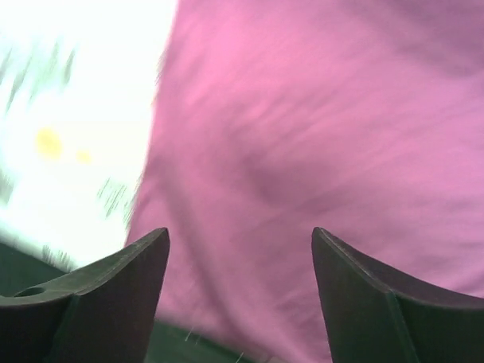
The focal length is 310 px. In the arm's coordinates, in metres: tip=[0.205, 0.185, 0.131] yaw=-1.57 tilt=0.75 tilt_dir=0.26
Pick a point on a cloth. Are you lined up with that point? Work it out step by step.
Cloth: at (341, 115)
Going straight down, the gripper lands at: (274, 195)
Error right in the picture ≈ 0.052 m
Error up in the picture ≈ 0.066 m
Picture right, in the arm's axes = (cos(yaw), sin(yaw)) = (cos(-1.57), sin(-1.57)) = (0.001, -1.000)
Picture up, in the arm's axes = (-sin(yaw), cos(yaw)) = (1.000, 0.001)
Move = error right × picture right + error up × picture up = 0.052 × (0.001, -1.000) + 0.066 × (1.000, 0.001) = (0.066, -0.052) m
Goal = tip + move = (0.205, 0.185) + (0.066, -0.052) = (0.271, 0.133) m
Distance to move = √(0.066² + (-0.052)²) = 0.084 m
Lined up (within 0.02 m)? 0.084 ≥ 0.02, so no
